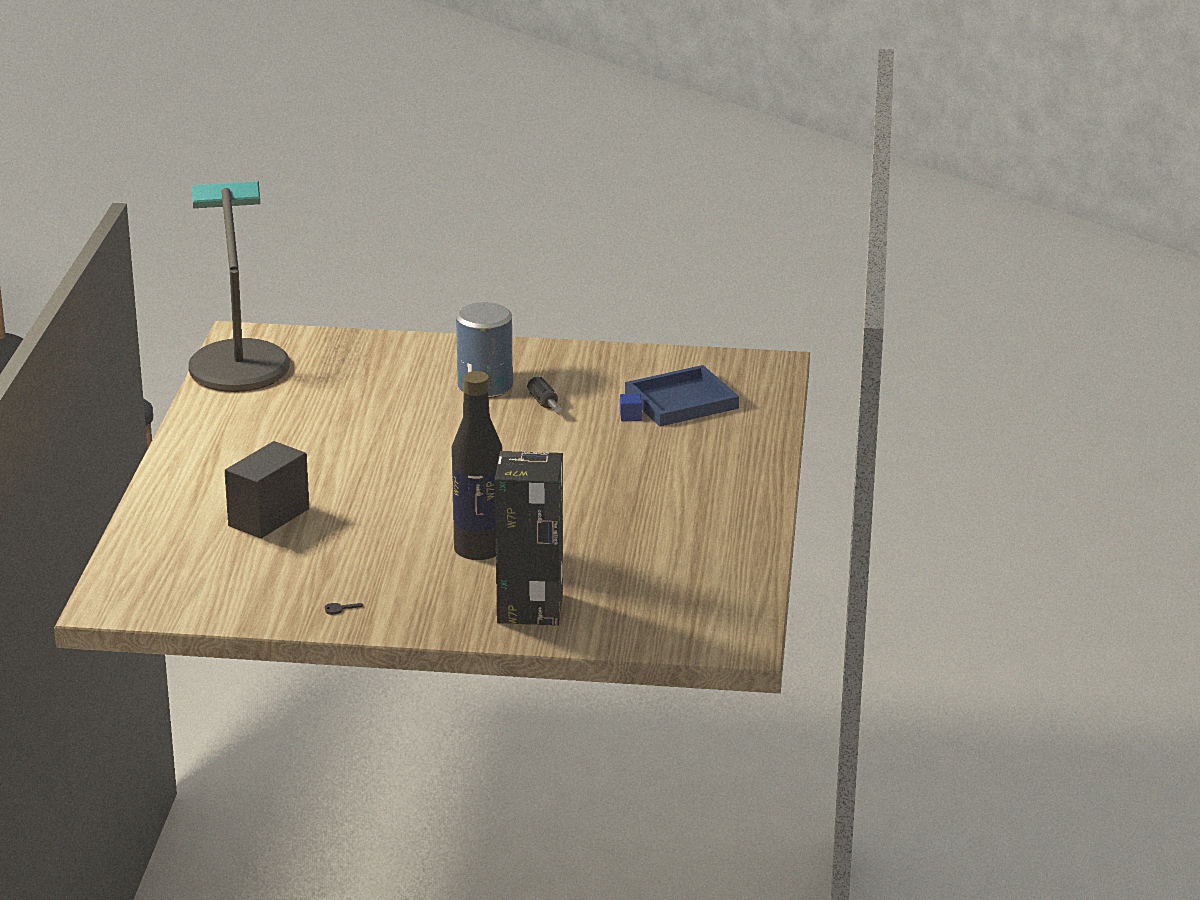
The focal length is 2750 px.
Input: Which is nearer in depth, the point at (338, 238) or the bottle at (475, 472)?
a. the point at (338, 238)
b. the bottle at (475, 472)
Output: b
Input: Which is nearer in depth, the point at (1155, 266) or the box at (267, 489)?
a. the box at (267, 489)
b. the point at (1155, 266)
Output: a
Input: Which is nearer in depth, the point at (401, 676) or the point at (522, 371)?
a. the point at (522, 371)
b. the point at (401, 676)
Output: a
